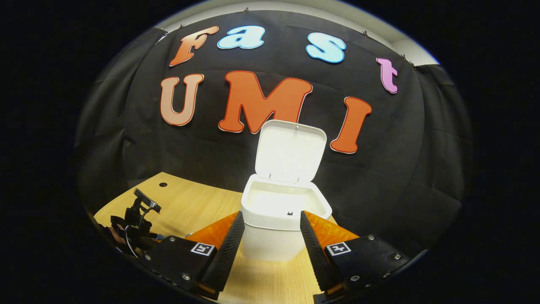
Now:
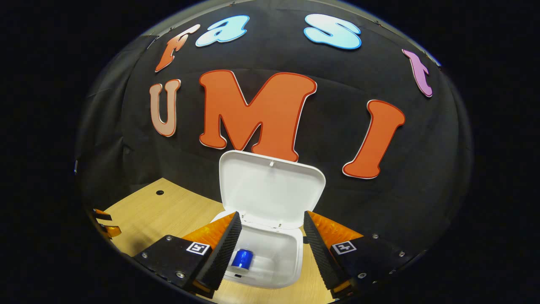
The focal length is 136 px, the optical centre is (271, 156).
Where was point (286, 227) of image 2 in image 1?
[303, 182]
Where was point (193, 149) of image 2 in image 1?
[207, 136]
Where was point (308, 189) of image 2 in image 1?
[319, 146]
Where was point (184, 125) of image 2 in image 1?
[201, 114]
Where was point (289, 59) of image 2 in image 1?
[294, 69]
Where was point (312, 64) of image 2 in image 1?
[310, 73]
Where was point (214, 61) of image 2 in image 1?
[237, 64]
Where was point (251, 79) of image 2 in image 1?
[267, 80]
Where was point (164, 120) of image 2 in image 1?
[178, 111]
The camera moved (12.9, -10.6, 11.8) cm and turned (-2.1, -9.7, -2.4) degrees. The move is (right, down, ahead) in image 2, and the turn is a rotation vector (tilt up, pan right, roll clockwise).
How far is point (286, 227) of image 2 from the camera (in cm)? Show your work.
Same point in image 1: (303, 182)
Lens distortion: too large to triangulate
Depth ≈ 26.8 cm
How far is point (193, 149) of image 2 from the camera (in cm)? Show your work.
Same point in image 1: (207, 136)
Lens distortion: too large to triangulate
Depth ≈ 48.1 cm
